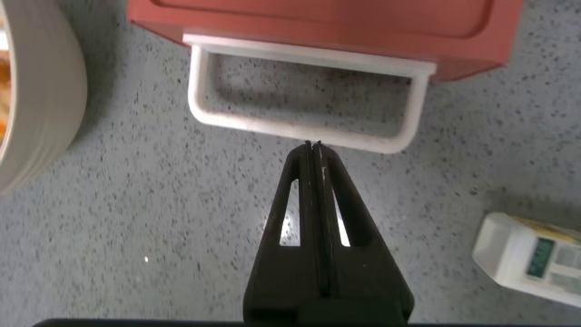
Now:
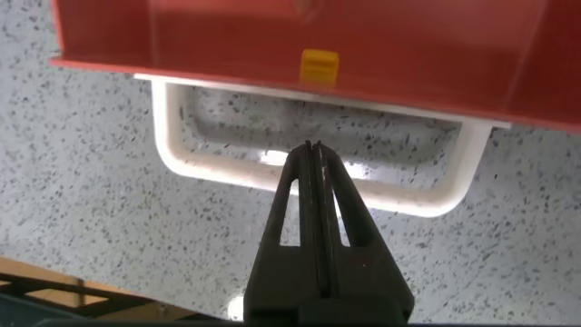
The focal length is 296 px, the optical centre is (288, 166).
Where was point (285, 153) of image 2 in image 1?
hidden
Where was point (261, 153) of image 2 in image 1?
hidden
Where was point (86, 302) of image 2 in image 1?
out of view
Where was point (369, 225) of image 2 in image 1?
on the gripper
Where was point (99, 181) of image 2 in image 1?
[136, 307]
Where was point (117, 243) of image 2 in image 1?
out of view
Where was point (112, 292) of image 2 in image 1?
out of view
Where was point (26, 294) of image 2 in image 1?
out of view
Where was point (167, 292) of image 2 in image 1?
out of view
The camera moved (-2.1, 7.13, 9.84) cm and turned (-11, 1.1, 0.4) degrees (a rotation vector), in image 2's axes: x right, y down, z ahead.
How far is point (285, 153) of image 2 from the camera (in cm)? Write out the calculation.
Same point in image 1: hidden, so can't triangulate
Depth ≈ 17.7 cm
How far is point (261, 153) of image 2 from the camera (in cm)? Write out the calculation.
Same point in image 1: hidden, so can't triangulate
Depth ≈ 17.9 cm
